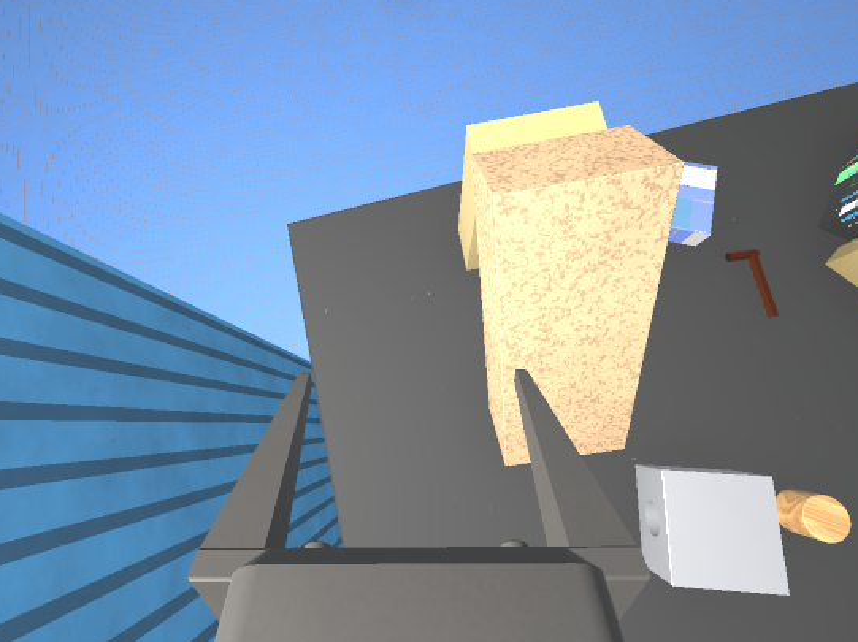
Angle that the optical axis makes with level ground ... 78°
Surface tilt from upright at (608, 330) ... 37°
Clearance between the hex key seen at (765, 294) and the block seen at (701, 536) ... 111 mm
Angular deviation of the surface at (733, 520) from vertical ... 90°
